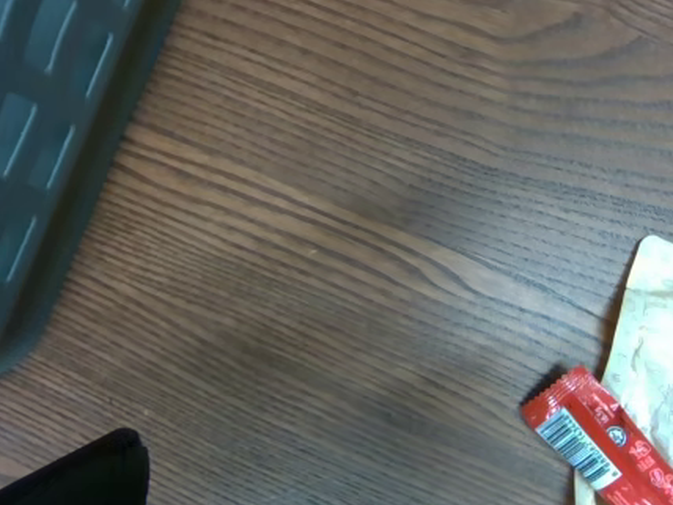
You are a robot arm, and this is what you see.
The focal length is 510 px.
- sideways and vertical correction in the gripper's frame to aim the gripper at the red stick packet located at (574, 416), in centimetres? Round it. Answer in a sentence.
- The gripper should go 7 cm to the right and 7 cm down.
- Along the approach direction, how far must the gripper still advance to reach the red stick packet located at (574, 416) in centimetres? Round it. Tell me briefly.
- Around 9 cm forward.
